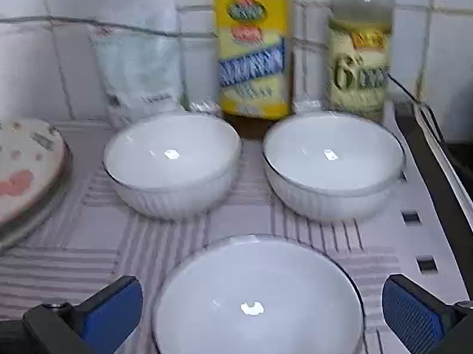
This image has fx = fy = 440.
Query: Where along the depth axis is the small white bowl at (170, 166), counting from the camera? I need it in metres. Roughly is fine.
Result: 0.41
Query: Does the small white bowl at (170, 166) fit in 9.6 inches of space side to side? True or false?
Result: true
